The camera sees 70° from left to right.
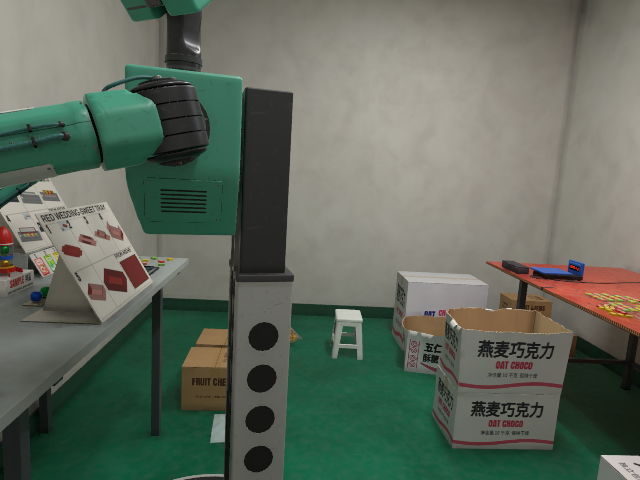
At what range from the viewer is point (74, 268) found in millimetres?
1123

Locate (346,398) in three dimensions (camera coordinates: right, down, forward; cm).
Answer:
(14.4, 86.0, 248.8)

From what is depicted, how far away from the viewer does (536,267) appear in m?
2.613

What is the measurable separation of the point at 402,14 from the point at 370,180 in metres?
1.303

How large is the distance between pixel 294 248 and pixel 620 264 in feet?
7.684

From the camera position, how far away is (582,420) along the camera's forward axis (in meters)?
2.409

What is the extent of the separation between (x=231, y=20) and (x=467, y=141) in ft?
6.857

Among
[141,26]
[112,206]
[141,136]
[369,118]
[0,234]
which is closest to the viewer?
[141,136]

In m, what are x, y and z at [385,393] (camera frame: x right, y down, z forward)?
(0.367, 0.861, 2.573)

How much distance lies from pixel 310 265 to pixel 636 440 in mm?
2398

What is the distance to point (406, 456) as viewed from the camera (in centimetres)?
200.4

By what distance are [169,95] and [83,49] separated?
201.4 centimetres

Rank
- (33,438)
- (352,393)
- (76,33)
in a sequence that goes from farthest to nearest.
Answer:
(352,393)
(76,33)
(33,438)

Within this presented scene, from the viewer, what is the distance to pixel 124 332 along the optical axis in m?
3.051

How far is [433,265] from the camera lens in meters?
3.892

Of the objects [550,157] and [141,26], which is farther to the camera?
[550,157]

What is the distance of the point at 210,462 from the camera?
1.881m

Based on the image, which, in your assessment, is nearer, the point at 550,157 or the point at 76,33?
the point at 76,33

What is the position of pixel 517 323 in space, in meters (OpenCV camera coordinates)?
(1.004, 0.425, 2.332)

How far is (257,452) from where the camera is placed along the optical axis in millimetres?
1035

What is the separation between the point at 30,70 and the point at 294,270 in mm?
2392

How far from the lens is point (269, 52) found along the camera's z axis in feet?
11.675

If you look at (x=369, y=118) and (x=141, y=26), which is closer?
(x=141, y=26)
